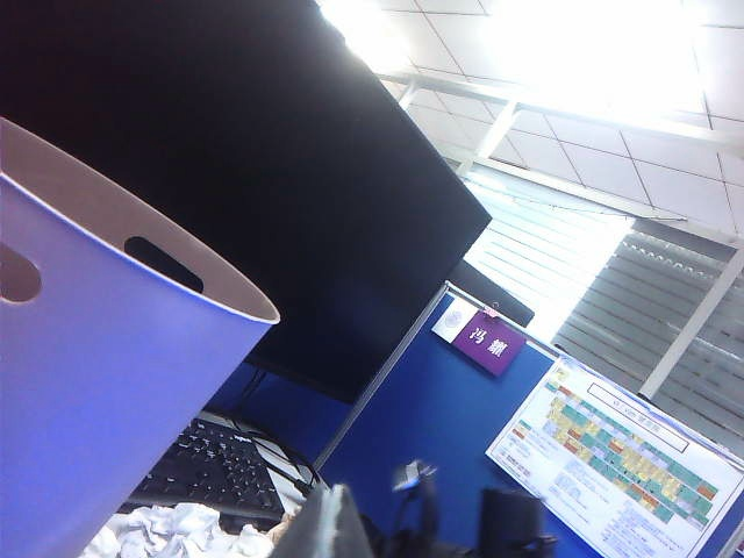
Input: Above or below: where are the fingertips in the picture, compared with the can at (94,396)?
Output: below
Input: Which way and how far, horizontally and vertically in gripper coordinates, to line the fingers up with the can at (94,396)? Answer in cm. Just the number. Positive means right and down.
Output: (-11.2, 7.1)
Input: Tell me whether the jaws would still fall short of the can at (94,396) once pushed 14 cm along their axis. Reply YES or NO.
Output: NO
